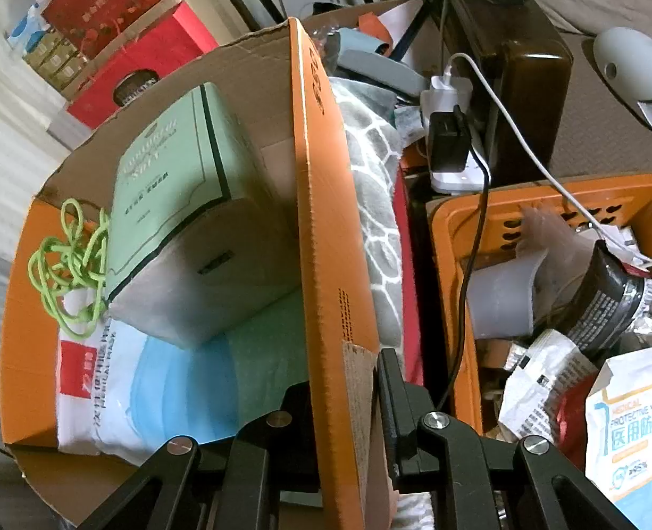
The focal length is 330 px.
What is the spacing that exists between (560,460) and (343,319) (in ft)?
0.239

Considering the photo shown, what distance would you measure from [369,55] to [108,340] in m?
0.508

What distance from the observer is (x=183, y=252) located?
11.8 cm

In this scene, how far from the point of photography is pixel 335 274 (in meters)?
0.099

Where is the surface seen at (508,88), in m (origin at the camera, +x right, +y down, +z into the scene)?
(0.171, -0.172, 0.246)

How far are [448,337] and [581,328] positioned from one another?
3.90 inches

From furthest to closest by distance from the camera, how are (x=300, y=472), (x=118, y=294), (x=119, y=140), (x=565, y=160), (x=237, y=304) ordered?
(x=565, y=160)
(x=119, y=140)
(x=237, y=304)
(x=118, y=294)
(x=300, y=472)

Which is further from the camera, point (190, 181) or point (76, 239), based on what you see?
point (76, 239)

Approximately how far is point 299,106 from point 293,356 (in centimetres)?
11.0

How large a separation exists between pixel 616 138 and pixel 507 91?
23.8cm

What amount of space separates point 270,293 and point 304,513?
10.8 centimetres

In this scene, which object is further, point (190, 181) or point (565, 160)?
point (565, 160)

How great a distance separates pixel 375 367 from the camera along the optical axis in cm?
12.1

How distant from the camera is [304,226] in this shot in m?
0.088

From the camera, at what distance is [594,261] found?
0.521ft

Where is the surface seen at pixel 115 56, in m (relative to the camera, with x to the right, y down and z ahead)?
(-0.426, -0.408, 0.445)

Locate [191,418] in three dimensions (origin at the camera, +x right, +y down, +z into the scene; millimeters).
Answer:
(-76, 83, 155)

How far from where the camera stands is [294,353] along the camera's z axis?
0.153 m

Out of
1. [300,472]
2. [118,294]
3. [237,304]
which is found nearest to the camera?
[300,472]

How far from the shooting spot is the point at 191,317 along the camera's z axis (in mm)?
149

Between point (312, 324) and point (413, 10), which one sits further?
point (413, 10)

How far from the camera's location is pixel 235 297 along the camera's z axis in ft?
0.493

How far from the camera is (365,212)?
20.3cm
